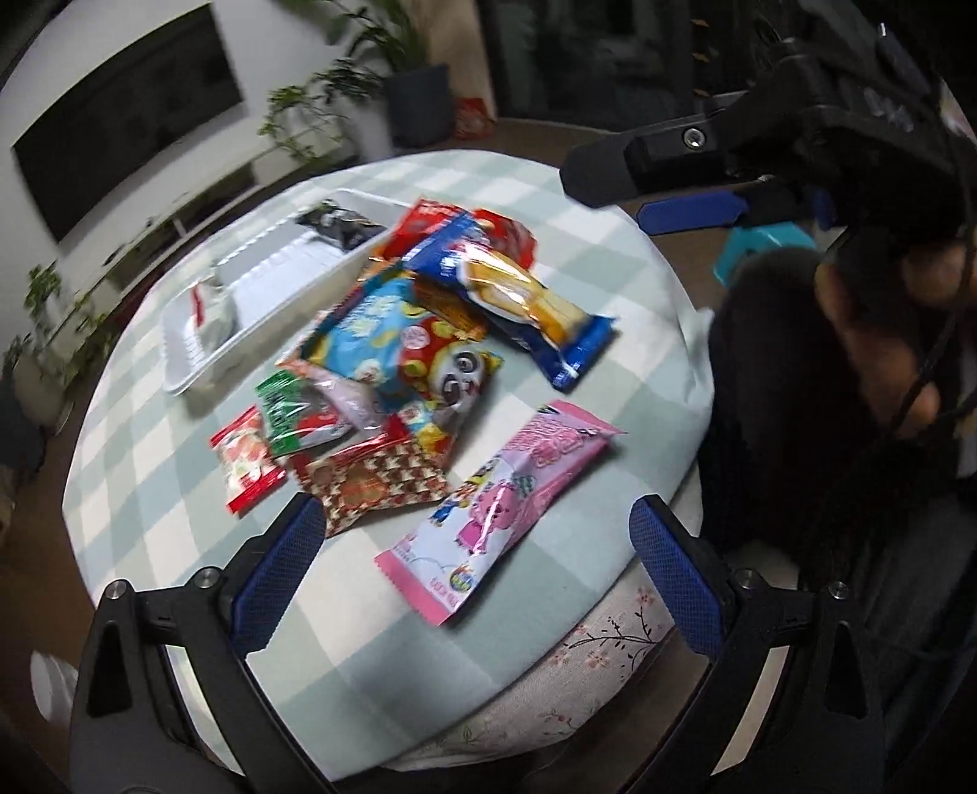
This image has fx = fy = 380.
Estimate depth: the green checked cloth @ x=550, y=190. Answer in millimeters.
Somewhere near 356 mm.

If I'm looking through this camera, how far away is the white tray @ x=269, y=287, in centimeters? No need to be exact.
Its depth is about 34 cm.

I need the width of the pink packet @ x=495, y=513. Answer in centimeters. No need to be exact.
I'd put it at 4 cm.

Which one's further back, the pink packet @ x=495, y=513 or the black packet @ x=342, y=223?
I'd go with the black packet.

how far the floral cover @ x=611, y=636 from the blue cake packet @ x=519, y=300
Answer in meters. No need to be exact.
That's roughly 0.18 m.

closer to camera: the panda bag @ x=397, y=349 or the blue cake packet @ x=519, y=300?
The panda bag.

